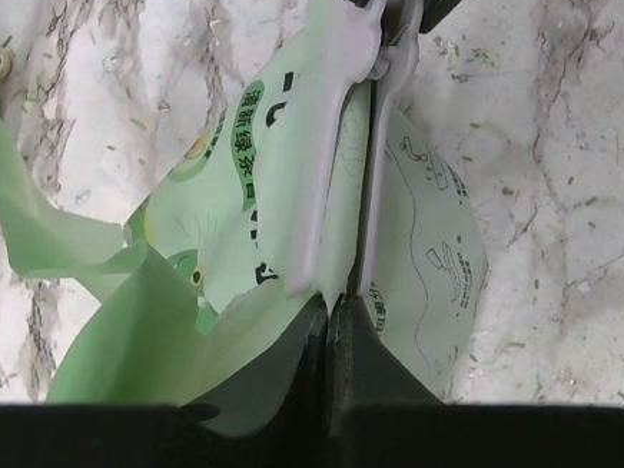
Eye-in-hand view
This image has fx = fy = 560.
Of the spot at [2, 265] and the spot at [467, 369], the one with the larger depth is the spot at [2, 265].
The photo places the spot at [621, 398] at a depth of twenty-nine centimetres.
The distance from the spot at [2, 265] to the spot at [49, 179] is seven centimetres.
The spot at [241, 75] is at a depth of thirty-four centimetres.
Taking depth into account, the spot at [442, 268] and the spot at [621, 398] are seventeen centimetres apart.
